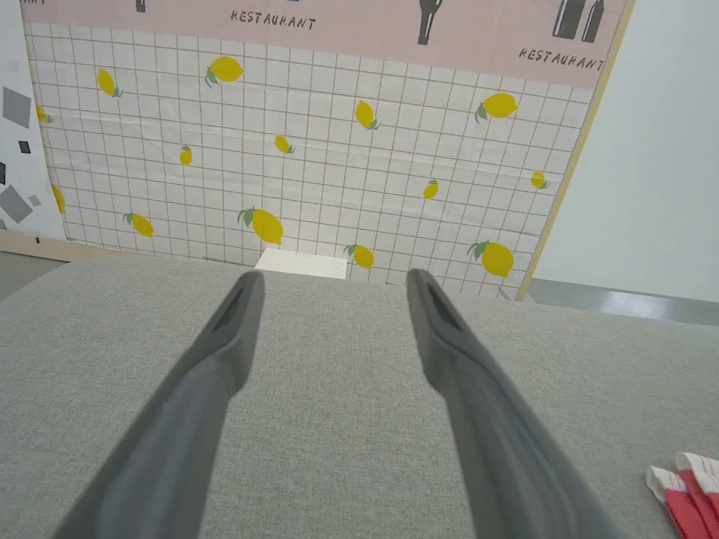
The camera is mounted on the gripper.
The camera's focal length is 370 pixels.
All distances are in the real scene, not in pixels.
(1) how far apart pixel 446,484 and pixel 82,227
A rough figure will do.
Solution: around 1075 mm
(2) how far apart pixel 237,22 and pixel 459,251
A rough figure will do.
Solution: around 710 mm
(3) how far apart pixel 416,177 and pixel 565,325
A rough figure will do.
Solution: around 516 mm
